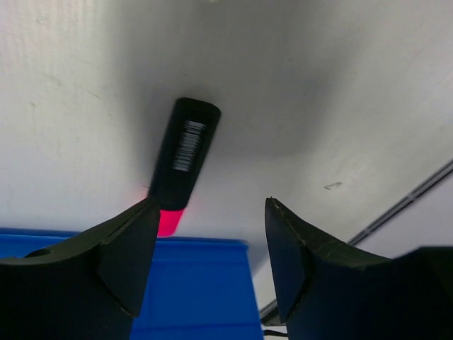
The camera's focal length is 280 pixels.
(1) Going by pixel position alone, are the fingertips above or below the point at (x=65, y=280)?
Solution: above
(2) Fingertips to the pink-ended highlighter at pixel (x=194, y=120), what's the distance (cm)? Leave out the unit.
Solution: 4.5
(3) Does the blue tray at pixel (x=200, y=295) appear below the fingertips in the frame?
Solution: yes
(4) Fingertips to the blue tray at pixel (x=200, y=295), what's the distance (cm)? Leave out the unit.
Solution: 9.4
